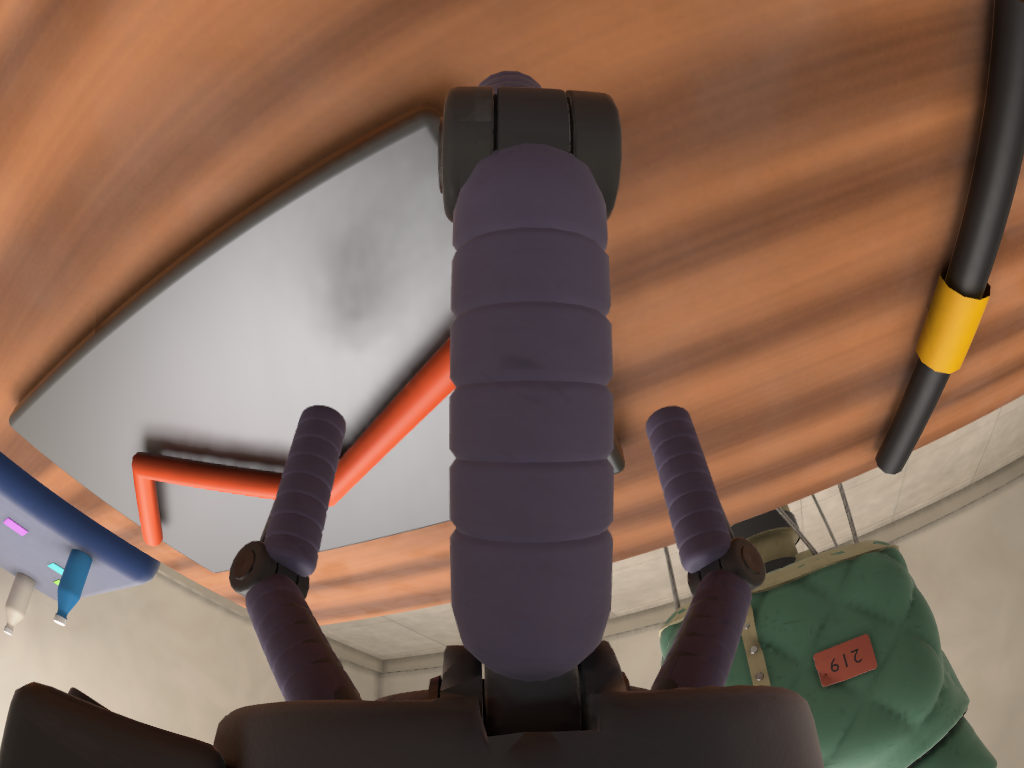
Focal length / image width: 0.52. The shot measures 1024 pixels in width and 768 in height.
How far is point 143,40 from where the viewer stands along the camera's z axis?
97 mm

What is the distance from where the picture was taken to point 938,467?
1.79 meters

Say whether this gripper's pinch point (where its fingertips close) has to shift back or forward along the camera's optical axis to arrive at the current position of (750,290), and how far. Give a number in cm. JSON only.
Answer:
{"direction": "forward", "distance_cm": 3.7}

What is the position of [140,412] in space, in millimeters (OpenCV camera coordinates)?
(-149, 11, 177)

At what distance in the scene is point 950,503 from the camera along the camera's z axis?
6.473 feet

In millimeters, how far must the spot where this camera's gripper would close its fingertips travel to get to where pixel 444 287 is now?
28

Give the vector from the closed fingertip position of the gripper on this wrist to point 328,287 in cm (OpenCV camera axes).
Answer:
(-4.9, -1.6, 1.3)

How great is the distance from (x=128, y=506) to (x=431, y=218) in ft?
0.77

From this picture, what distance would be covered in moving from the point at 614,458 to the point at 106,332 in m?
0.20

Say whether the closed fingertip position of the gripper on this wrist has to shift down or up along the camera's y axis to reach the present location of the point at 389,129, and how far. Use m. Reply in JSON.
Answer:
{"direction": "up", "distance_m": 0.050}

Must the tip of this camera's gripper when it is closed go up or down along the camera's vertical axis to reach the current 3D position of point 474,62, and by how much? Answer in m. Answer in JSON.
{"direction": "up", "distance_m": 0.068}

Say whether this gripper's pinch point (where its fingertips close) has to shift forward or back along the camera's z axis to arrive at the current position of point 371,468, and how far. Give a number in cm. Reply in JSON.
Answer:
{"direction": "forward", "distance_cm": 5.5}

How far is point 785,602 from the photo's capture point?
1.681 feet

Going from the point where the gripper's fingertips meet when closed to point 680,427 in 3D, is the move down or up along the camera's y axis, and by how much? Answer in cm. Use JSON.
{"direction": "down", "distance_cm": 2.3}

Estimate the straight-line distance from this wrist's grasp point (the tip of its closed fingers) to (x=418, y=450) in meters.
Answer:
0.08

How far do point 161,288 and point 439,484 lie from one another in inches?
5.13

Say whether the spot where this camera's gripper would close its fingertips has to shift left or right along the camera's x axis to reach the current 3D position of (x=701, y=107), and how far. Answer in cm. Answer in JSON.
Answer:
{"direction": "right", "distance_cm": 5.4}

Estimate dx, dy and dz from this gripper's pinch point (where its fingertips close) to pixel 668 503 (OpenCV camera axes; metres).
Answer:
(0.044, 0.042, 0.001)

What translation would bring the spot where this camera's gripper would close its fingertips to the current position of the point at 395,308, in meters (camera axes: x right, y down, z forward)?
(-0.031, -0.011, 0.020)

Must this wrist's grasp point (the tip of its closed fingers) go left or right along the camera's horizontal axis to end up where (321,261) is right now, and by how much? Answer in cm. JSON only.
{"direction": "left", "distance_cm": 4.9}
